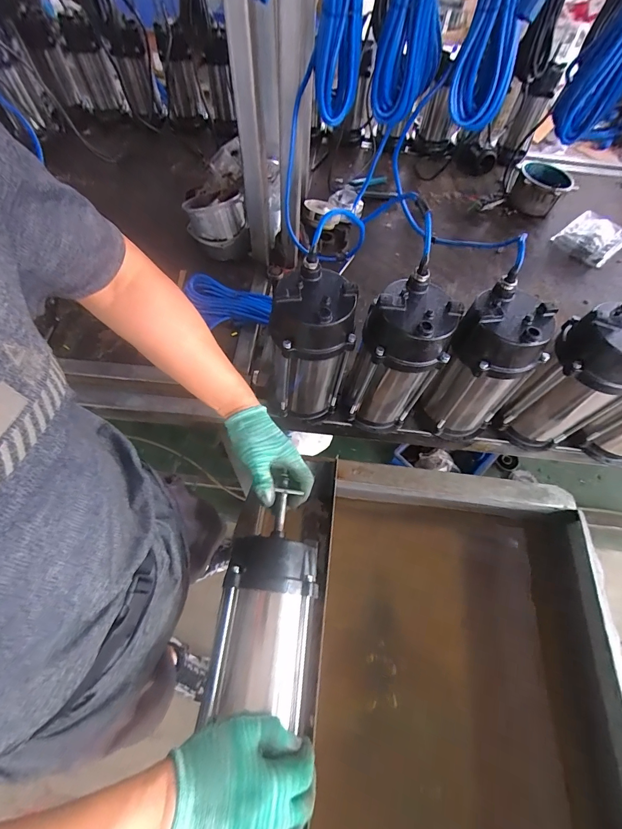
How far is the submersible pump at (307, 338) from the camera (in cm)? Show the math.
Edge pixels: (314, 255), (302, 419)
Real size ≈ 26.9 cm
Size in pixels = √((314 − 302)² + (419 − 255)²) = 164 px
Focal length ≈ 360 px
Depth = focal length × real size ÷ size in pixels = 360 × 26.9 ÷ 164 = 59.0 cm
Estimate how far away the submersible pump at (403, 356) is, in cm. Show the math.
Edge pixels: (422, 263), (367, 428)
Real size ≈ 28.4 cm
Size in pixels = √((422 − 367)² + (428 − 263)²) = 174 px
Depth = focal length × real size ÷ size in pixels = 360 × 28.4 ÷ 174 = 58.8 cm
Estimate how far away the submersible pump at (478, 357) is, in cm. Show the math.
Edge pixels: (531, 296), (435, 433)
Real size ≈ 27.7 cm
Size in pixels = √((531 − 435)² + (433 − 296)²) = 167 px
Depth = focal length × real size ÷ size in pixels = 360 × 27.7 ÷ 167 = 59.7 cm
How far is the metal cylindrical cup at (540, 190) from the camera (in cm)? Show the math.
Edge pixels: (553, 165), (529, 217)
Real size ≈ 16.6 cm
Size in pixels = √((553 − 529)² + (217 − 165)²) = 57 px
Depth = focal length × real size ÷ size in pixels = 360 × 16.6 ÷ 57 = 104.8 cm
